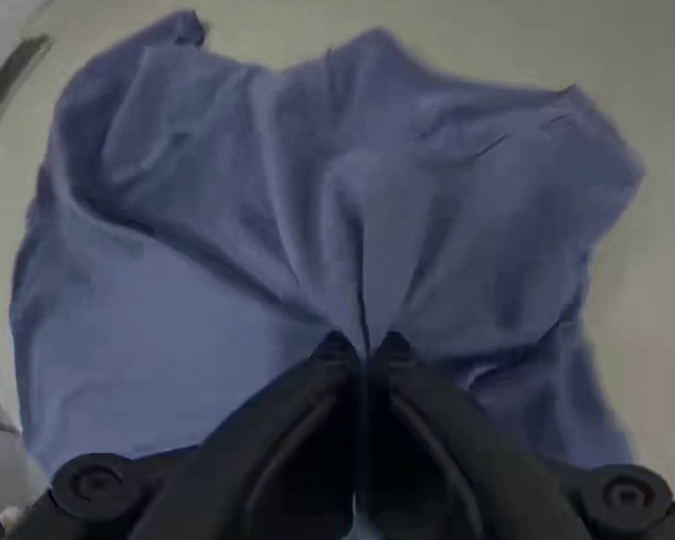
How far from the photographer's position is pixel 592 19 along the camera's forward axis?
0.22 m

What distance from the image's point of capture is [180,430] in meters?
0.16

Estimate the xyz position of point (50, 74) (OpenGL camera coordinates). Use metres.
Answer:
(-0.288, 0.167, -0.267)

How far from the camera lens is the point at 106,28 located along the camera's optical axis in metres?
0.28

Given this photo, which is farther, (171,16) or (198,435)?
(171,16)

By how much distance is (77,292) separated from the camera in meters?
0.19

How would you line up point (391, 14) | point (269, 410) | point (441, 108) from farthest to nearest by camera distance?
point (391, 14) → point (441, 108) → point (269, 410)

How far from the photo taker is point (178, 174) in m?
0.20

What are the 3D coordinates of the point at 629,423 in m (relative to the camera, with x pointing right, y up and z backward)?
(0.131, -0.082, -0.136)

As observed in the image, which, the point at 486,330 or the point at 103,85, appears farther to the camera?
the point at 103,85

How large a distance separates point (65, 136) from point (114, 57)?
8.4 centimetres

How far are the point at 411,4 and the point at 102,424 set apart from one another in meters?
0.35

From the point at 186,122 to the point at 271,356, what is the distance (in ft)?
0.50

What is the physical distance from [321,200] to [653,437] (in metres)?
0.21

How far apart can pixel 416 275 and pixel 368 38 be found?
0.17 meters

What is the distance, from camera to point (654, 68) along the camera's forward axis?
19.2 centimetres

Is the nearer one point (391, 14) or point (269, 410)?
point (269, 410)

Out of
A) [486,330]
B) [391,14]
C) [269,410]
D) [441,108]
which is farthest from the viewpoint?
[391,14]

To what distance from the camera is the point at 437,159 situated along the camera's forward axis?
0.19m

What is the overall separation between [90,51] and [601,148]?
1.411 ft

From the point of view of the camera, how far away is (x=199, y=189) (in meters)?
0.20

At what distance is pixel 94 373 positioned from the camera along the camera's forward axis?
17.6cm

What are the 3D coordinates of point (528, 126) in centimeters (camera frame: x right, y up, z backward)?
(10.9, 7.8, -18.5)
